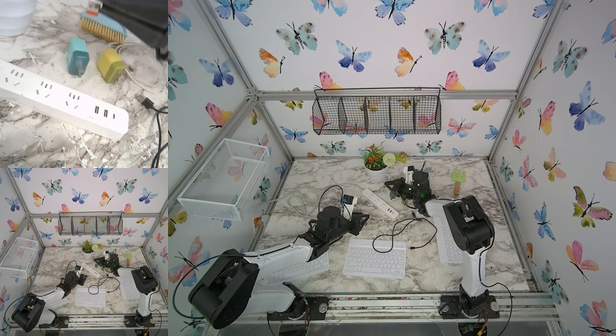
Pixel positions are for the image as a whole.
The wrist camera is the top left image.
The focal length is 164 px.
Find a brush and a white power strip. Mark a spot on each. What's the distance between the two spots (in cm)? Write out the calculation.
Brush: at (103, 25), depth ≈ 39.3 cm
White power strip: at (46, 96), depth ≈ 21.9 cm
Difference in the image plane ≈ 18.6 cm
Depth difference = 39.3 − 21.9 = 17.4 cm
Total distance = √(difference in the image plane² + depth difference²) = √(18.6² + 17.4²) = 25.5 cm
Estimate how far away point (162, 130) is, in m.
0.29
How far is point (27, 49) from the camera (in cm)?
28.5
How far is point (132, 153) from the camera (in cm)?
24.6
